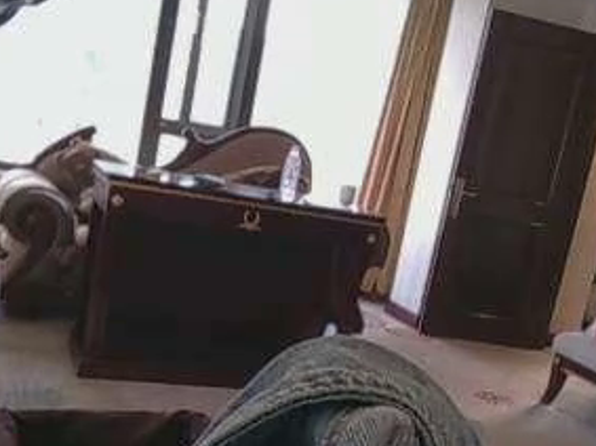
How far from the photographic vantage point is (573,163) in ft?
17.112

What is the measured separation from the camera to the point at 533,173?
5178 millimetres

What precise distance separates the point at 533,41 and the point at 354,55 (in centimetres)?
119.0

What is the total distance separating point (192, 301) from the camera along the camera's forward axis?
11.257 feet

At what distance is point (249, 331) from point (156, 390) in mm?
551

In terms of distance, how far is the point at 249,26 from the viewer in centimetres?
545.1

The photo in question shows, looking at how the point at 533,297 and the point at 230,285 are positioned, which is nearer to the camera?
the point at 230,285

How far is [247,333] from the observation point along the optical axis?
140.97 inches

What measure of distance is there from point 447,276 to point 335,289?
1720mm

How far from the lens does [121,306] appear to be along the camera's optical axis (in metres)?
3.336

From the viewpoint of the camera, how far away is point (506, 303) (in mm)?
5283

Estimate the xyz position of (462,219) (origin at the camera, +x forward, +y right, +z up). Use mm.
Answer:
(5119, 1014, 13)

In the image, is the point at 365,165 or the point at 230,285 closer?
the point at 230,285

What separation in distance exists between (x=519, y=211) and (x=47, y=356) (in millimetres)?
3105

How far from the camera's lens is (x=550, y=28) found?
16.544ft

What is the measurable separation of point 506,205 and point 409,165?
74.0 cm

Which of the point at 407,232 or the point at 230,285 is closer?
the point at 230,285

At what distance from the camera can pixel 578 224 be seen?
5.346 metres

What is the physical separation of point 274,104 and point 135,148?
3.162ft

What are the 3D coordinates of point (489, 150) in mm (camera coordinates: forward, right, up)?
(5087, 1167, 435)

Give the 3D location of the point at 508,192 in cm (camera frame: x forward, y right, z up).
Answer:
(516.0, 130.8, 18.3)
